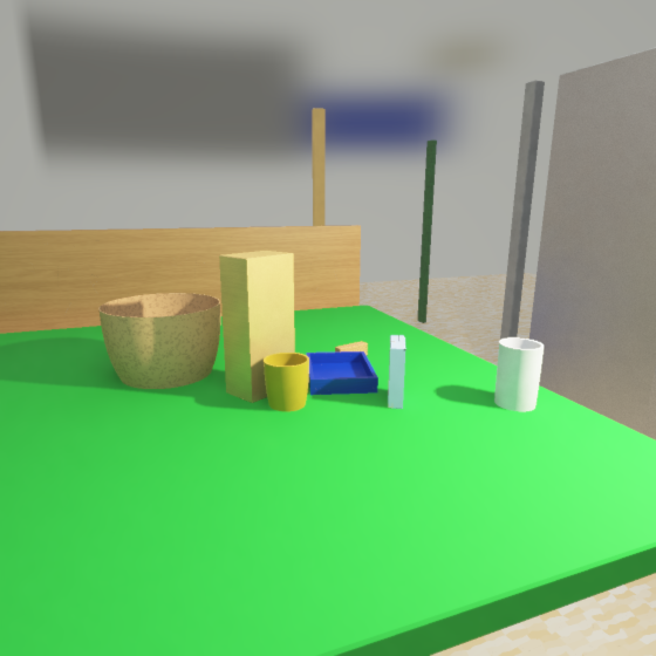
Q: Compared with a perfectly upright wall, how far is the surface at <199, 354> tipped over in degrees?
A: 11
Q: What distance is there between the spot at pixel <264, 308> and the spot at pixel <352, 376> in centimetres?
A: 17.2
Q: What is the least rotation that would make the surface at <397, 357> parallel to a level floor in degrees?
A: 90
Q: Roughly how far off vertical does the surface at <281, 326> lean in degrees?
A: 0
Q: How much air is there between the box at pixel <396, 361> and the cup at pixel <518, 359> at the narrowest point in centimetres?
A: 11.6
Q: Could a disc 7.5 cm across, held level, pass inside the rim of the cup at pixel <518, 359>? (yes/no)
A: no
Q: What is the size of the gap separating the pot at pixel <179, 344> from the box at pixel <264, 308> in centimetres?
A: 4.6
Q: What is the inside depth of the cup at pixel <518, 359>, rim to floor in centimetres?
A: 7.5
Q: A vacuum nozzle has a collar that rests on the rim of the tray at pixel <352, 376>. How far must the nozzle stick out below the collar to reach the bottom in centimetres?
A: 1.6
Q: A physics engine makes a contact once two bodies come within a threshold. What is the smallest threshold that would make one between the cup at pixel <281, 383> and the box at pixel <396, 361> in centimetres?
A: 9.8
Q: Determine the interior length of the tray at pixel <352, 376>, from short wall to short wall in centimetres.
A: 10.5
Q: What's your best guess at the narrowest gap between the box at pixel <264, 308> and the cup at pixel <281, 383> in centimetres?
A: 0.6
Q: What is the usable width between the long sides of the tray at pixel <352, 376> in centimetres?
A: 7.9
